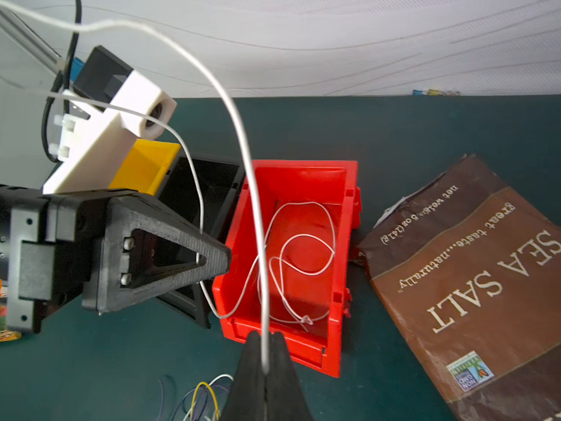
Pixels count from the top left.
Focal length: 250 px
Operator: Where along the depth axis is the spot at <263, 111>, counting from the camera? Reply in plain English.
Robot: I'd estimate 45.7 centimeters.
Operator: distance camera the spot at <259, 95>
Reply in plain English.
Robot: Around 49.7 centimeters.
Operator: If I drew a straight line from the spot at <460, 21> to the spot at <514, 10>, how long would it be? Reply in plain English.
Robot: About 4.5 centimeters apart.
Operator: Which one is farther, camera-wise: the spot at <149, 104> or the spot at <460, 21>? Reply in plain English.
Robot: The spot at <460, 21> is further.
Operator: Checking: how far is the spot at <514, 10> from my camera right now? Reply in plain English.
Robot: 27.7 centimeters, roughly.
Operator: So how far away from us is the spot at <540, 74> in this picture? Reply in plain English.
Robot: 31.6 centimeters.
Operator: What's the depth to the spot at <173, 339>? Reply in plain English.
Robot: Looks like 31.5 centimeters.
Operator: how far is it the spot at <263, 111> to the spot at <149, 104>
Reply in plain English.
Robot: About 33.8 centimeters.
